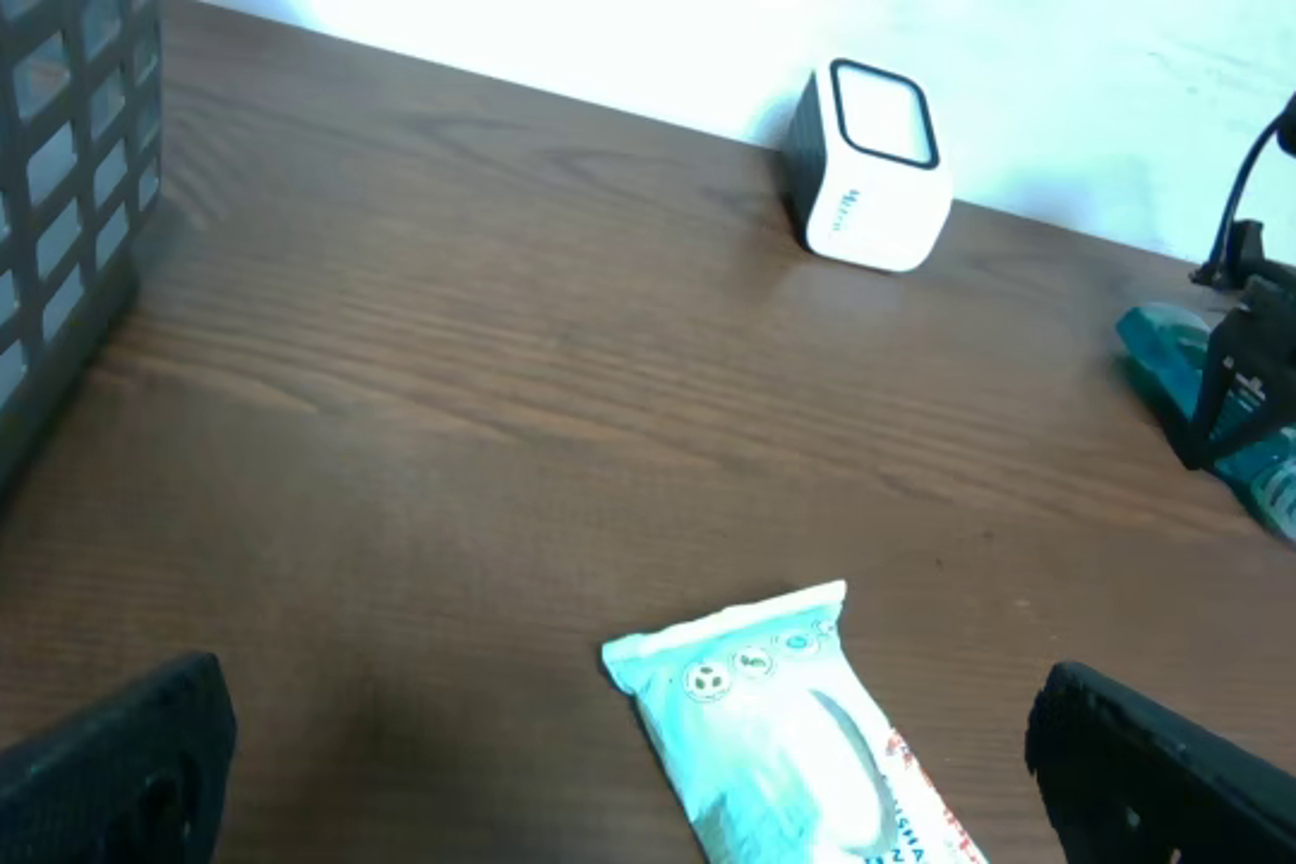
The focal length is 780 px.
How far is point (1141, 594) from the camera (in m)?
0.357
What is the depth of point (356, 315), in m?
0.329
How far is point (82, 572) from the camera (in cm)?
22.1
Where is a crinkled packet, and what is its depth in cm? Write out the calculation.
Position in the image: (802, 783)
Edge pixels: (684, 809), (879, 709)
Size in the image = √((879 − 684)² + (809 − 709)²) = 219 px
Actual size ≈ 6.2 cm
Distance from the camera = focal length × actual size / size in the image = 780 × 6.2 / 219 = 22.1 cm
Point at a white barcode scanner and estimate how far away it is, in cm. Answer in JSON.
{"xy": [872, 190], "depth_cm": 46.2}
